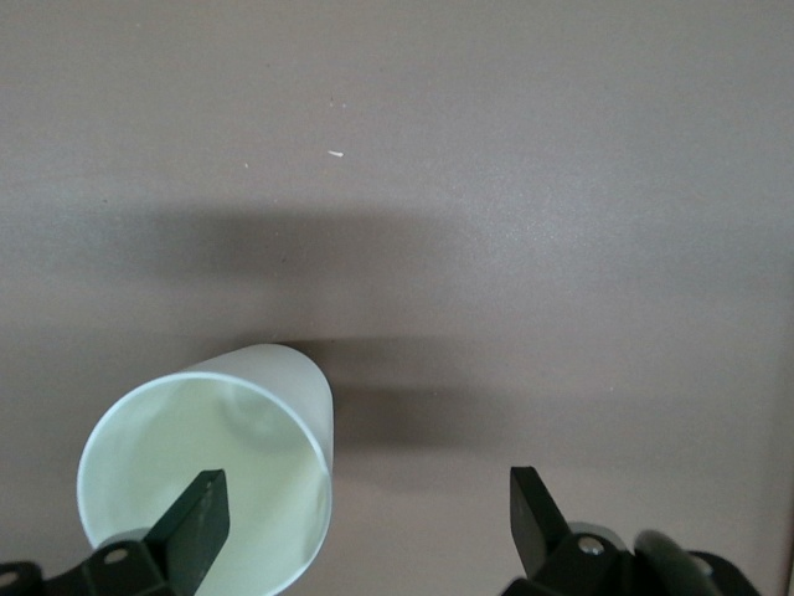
* **gripper advance needed to reach the white cup @ (x=249, y=412) (centimeters):** 5.9
* **required lateral move for the white cup @ (x=249, y=412):** left
